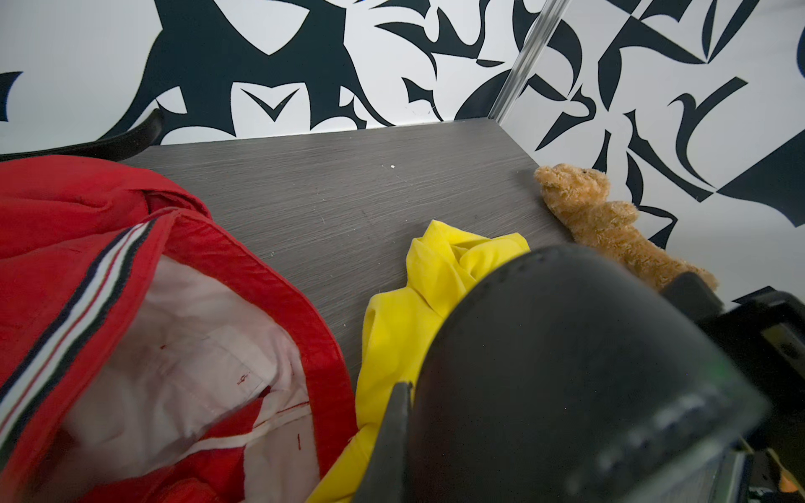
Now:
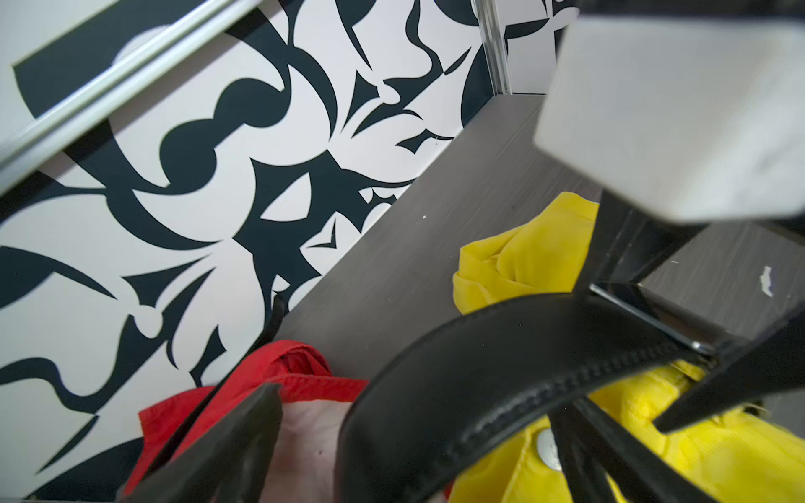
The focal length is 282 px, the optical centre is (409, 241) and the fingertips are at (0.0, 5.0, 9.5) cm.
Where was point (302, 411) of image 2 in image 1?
[187, 282]
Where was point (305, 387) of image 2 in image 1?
[219, 252]
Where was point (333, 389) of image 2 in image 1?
[256, 278]
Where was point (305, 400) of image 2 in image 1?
[201, 270]
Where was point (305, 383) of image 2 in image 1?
[226, 248]
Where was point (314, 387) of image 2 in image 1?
[231, 261]
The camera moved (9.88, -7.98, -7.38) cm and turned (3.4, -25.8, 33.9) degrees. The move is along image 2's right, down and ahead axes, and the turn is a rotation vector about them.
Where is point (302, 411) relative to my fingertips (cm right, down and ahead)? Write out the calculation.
Match in image 1: (187, 282)
Lens distortion: small
With the camera's turn undone = (187, 282) rotated by (-3.4, 25.8, -33.9) degrees = (391, 356)
Disparity in x = 391 - 302 = 89 px
Pixels from centre = 391 - 409 = -18 px
Depth = (focal length * move right - pixels from centre * move ahead) / disparity = (282 * 9.88 - (-18) * (-7.38)) / 89 = (2786.16 - 132.84) / 89 = 2653.32 / 89 = 29.8 cm
Right of the camera ~ -11.4 cm
Down from the camera ~ 16.9 cm
From the fingertips = (right, down, depth) - fingertips = (-11.4, 16.9, 29.8) - (0.0, 5.0, 9.5) = (-11.4, 11.9, 20.3) cm
Would closing now pinch that exact spot? no
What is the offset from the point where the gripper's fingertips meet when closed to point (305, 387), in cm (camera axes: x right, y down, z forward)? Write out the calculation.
Match in image 1: (219, 252)
Lens distortion: small
With the camera's turn undone = (219, 252) rotated by (-3.4, 25.8, -33.9) degrees = (397, 321)
Disparity in x = 397 - 305 = 92 px
Pixels from centre = 397 - 409 = -12 px
Depth = (focal length * move right - pixels from centre * move ahead) / disparity = (282 * 9.88 - (-12) * (-7.38)) / 92 = (2786.16 - 88.56) / 92 = 2697.6 / 92 = 29.3 cm
Right of the camera ~ -11.0 cm
Down from the camera ~ 14.2 cm
From the fingertips = (right, down, depth) - fingertips = (-11.0, 14.2, 29.3) - (0.0, 5.0, 9.5) = (-11.0, 9.2, 19.8) cm
Would closing now pinch that exact spot? no
